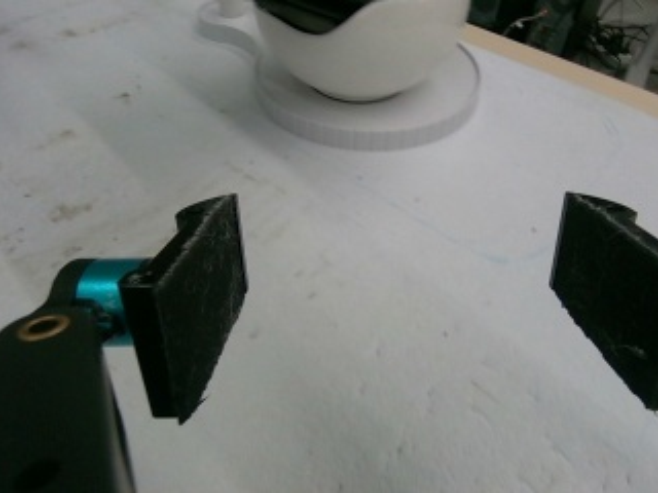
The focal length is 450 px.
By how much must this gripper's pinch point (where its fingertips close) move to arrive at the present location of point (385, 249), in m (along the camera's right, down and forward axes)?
(0.013, -0.005, 0.123)

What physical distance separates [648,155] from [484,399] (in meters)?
0.22

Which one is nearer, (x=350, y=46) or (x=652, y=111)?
(x=350, y=46)

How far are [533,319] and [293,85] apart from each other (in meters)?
0.22

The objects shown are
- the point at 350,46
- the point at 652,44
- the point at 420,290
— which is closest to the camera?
the point at 420,290

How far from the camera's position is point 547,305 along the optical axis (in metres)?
0.21

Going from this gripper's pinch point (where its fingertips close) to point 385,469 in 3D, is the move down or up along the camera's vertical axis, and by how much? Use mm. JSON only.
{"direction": "down", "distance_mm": 77}

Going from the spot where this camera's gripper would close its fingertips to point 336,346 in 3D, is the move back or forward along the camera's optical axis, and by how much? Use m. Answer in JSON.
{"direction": "forward", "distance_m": 0.088}

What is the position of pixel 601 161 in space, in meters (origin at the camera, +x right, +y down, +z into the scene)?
(0.177, -0.055, 0.276)

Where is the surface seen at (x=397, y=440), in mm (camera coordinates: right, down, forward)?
(27, 76, 172)

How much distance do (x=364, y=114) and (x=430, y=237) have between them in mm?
102

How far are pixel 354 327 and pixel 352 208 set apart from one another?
0.08 m

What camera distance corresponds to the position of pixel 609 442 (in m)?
0.17

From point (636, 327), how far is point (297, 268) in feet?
0.54

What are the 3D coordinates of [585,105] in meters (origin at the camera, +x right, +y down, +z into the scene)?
(0.190, -0.105, 0.317)

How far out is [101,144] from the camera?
296 millimetres

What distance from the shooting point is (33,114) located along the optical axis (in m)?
0.32

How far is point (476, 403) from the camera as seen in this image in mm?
180

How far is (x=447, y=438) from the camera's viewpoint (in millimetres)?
172

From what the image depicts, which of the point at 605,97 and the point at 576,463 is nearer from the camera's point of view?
the point at 576,463

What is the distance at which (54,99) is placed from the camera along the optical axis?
1.084 ft

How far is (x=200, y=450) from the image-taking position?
0.17 metres

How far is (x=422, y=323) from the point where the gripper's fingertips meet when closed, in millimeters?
102

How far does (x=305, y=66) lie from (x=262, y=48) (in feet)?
0.33

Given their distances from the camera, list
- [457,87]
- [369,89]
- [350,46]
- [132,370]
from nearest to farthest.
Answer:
[132,370]
[350,46]
[369,89]
[457,87]

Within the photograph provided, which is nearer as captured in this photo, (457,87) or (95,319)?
(95,319)

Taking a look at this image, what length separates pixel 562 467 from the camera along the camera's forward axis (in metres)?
0.16
